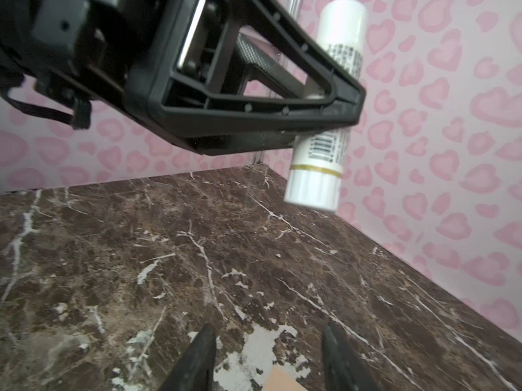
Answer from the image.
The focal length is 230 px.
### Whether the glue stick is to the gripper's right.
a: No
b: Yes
b: Yes

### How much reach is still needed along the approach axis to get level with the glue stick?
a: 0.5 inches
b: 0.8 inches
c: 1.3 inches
c: 1.3 inches

